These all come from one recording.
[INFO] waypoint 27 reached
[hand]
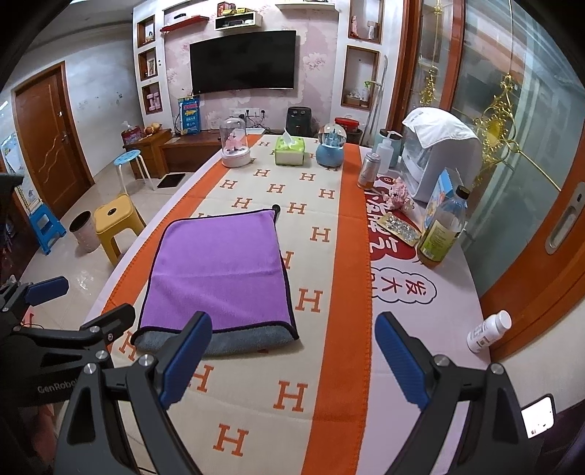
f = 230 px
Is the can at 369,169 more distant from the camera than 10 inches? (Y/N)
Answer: Y.
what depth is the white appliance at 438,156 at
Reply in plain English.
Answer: The distance from the camera to the white appliance at 438,156 is 19.4 inches.
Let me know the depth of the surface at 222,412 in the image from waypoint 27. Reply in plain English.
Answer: The camera sees the surface at 222,412 in the image from waypoint 27 at a depth of 10.1 inches.
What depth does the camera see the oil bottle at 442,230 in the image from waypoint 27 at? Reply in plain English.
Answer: The distance between the lens and the oil bottle at 442,230 in the image from waypoint 27 is 15.3 inches.
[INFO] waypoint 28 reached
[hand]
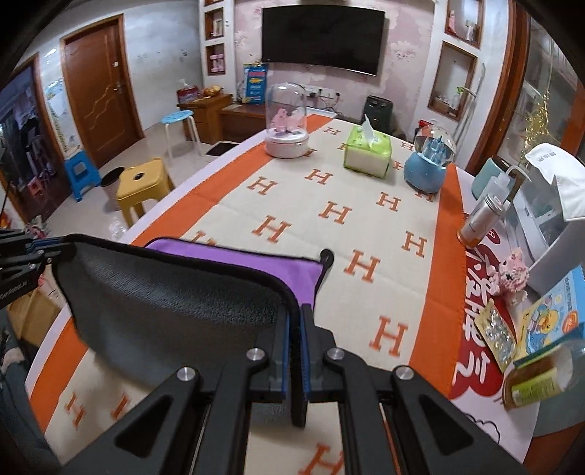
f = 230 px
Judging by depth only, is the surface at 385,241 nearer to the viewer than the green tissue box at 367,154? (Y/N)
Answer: Y.
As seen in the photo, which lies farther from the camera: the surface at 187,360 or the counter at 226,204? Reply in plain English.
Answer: Of the surface at 187,360 and the counter at 226,204, the more distant from the viewpoint is the counter at 226,204.
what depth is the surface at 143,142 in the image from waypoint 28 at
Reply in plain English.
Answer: The picture puts the surface at 143,142 in the image from waypoint 28 at a depth of 90.5 inches.
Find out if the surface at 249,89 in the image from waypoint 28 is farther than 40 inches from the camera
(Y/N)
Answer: Y.
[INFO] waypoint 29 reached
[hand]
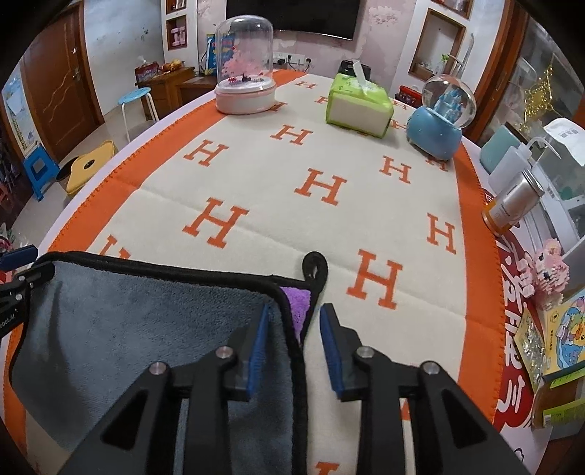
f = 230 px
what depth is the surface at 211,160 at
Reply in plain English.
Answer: Seen from the camera, the surface at 211,160 lies at a depth of 9.3 inches.
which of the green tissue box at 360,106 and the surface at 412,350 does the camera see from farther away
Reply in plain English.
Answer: Comparing the surface at 412,350 and the green tissue box at 360,106, the more distant object is the green tissue box at 360,106.
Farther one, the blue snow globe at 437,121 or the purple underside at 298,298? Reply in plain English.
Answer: Looking at the blue snow globe at 437,121 and the purple underside at 298,298, the one further back is the blue snow globe.
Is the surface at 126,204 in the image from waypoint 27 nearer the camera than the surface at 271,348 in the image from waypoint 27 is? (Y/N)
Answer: N.
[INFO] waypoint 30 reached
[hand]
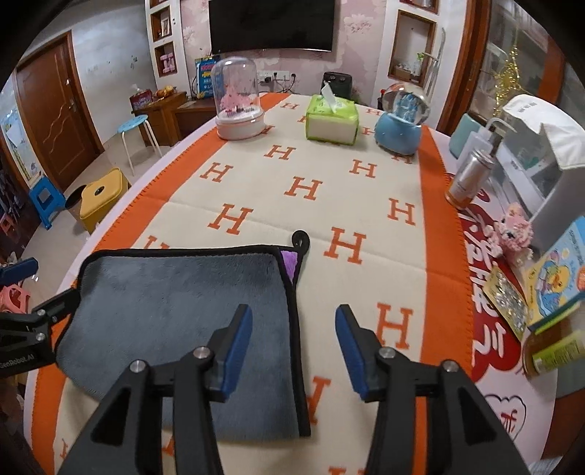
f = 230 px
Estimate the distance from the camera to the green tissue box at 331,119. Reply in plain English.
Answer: The distance between the lens and the green tissue box at 331,119 is 14.1 inches.
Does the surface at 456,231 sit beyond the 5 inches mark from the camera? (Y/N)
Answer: Y.
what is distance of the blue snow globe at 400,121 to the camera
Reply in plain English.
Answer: The blue snow globe at 400,121 sits 13.5 inches from the camera.
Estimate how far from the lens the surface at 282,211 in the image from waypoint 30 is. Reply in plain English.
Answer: From where the picture was taken, the surface at 282,211 in the image from waypoint 30 is about 11.4 inches away.
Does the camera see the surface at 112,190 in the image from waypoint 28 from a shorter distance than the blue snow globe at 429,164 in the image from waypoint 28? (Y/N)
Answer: N.
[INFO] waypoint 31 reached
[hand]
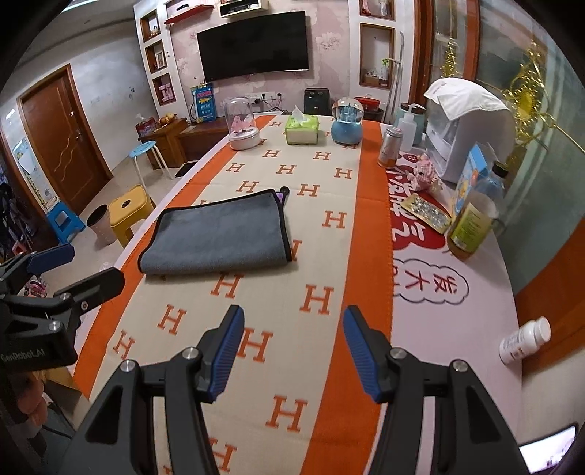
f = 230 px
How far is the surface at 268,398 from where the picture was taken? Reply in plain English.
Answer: The z-distance from the camera to the surface at 268,398 is 9.6 inches.
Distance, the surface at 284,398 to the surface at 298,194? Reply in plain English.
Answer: A straight line from the surface at 284,398 to the surface at 298,194 would be 15.8 inches long.
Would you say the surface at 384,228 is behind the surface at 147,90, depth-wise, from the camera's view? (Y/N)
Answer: N.
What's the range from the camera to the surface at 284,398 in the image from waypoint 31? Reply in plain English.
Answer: From the lens, the surface at 284,398 in the image from waypoint 31 is about 9.6 inches away.
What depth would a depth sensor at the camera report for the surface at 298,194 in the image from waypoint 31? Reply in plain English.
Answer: The surface at 298,194 in the image from waypoint 31 sits 19.3 inches from the camera.
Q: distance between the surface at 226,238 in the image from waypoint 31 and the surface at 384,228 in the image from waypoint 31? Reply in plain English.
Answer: The surface at 226,238 in the image from waypoint 31 and the surface at 384,228 in the image from waypoint 31 sit about 12.0 inches from each other.
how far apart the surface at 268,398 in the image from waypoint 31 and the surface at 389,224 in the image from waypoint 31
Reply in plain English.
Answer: The distance from the surface at 268,398 in the image from waypoint 31 to the surface at 389,224 in the image from waypoint 31 is 14.8 inches.
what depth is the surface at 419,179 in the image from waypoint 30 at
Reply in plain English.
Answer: Seen from the camera, the surface at 419,179 in the image from waypoint 30 lies at a depth of 13.7 inches.
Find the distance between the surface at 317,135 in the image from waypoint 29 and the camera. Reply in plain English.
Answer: The surface at 317,135 in the image from waypoint 29 has a depth from the camera of 11.2 inches.
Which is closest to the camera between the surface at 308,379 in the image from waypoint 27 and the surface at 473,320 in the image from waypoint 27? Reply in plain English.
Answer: Out of the surface at 308,379 in the image from waypoint 27 and the surface at 473,320 in the image from waypoint 27, closest to the camera is the surface at 308,379 in the image from waypoint 27.
